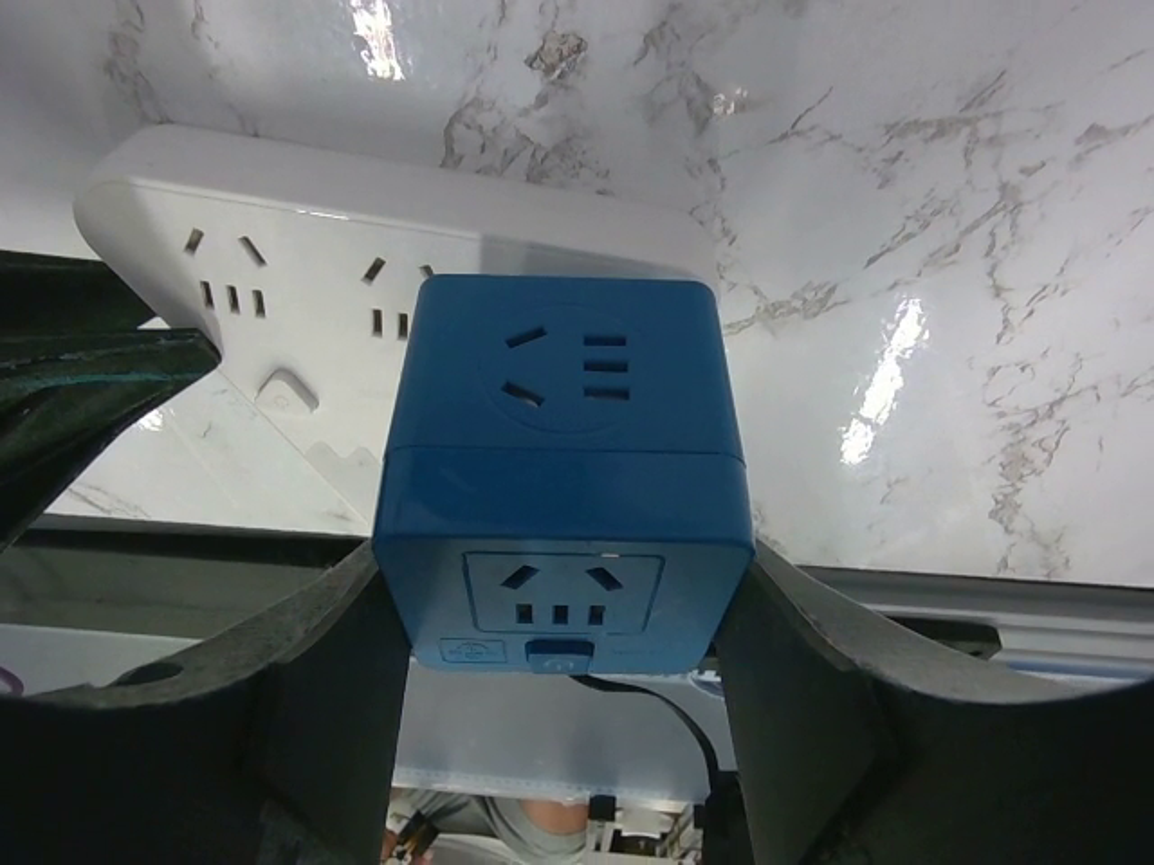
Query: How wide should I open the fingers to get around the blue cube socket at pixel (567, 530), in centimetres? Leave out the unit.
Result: 5.6
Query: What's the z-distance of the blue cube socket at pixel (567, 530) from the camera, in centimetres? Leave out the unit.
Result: 10.4
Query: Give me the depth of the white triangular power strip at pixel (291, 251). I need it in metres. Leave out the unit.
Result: 0.161
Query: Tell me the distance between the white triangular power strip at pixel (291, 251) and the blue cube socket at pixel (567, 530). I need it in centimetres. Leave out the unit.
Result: 10.2
